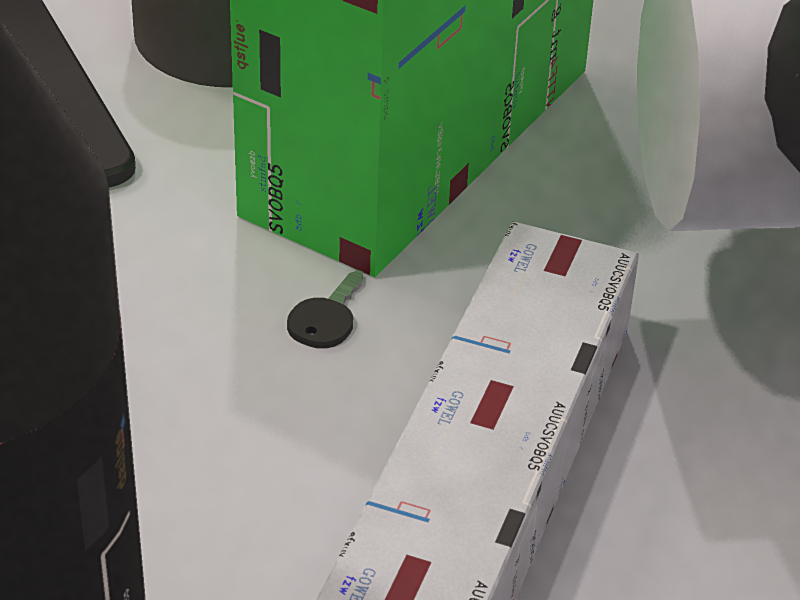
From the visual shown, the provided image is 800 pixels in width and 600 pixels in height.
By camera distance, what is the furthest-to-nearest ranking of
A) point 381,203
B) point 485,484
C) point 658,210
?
point 381,203, point 658,210, point 485,484

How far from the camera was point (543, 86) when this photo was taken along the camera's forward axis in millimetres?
736

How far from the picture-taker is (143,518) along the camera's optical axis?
583 millimetres

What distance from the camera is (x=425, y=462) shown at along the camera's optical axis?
1.820 feet

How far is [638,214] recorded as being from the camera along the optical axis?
27.63 inches

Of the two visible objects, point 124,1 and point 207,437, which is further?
point 124,1

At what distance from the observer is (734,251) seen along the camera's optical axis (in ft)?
2.256

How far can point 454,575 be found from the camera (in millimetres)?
523

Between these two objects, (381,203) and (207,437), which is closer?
(207,437)

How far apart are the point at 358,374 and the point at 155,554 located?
100 mm

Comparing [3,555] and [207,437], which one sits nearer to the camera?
[3,555]

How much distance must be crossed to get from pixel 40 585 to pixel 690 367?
279mm

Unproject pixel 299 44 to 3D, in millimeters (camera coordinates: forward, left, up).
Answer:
(625, 33, 84)

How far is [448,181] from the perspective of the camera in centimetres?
69.2

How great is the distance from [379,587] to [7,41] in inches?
8.12

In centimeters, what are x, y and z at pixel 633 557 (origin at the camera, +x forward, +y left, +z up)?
(57.7, -7.1, -7.8)

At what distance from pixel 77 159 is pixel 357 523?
18.0cm

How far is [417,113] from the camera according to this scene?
0.647 m

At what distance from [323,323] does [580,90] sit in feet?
0.575

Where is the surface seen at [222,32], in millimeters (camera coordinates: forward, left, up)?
(737, 69, 103)

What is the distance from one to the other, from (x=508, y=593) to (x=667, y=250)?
186 mm

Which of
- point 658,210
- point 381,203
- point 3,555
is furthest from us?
point 381,203

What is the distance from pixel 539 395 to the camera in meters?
0.577
